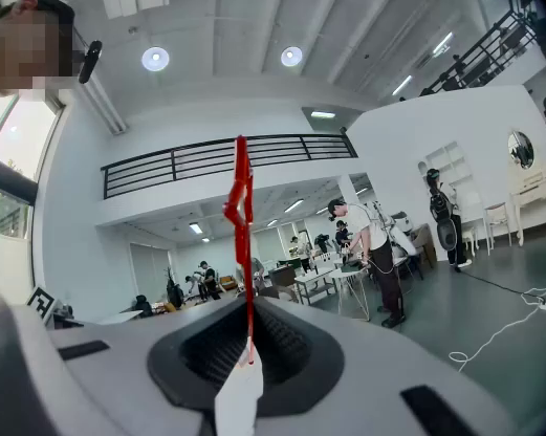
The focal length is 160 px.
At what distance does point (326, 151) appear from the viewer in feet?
13.298

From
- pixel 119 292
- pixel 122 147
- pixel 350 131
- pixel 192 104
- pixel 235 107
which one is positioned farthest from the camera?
pixel 350 131

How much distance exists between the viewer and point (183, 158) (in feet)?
9.346

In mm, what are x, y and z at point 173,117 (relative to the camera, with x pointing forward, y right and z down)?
(3029, -2340, -2464)

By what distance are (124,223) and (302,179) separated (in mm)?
4322

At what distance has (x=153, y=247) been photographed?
442.1 cm

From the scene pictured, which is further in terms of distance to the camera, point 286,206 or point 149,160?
point 286,206

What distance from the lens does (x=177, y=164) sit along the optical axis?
2.766 meters

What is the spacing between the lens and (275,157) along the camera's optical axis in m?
3.477

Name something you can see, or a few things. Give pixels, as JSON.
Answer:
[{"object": "thin red star stick", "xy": [242, 241]}]

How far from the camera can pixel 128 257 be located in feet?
9.190

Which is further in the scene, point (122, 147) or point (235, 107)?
point (235, 107)

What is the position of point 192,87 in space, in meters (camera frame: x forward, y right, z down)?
(2.983, -1.904, -3.279)

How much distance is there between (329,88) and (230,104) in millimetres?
3786

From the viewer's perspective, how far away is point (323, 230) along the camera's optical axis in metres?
6.178

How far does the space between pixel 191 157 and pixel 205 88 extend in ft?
6.716

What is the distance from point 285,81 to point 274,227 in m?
5.109

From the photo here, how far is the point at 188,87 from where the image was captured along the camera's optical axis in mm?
2938
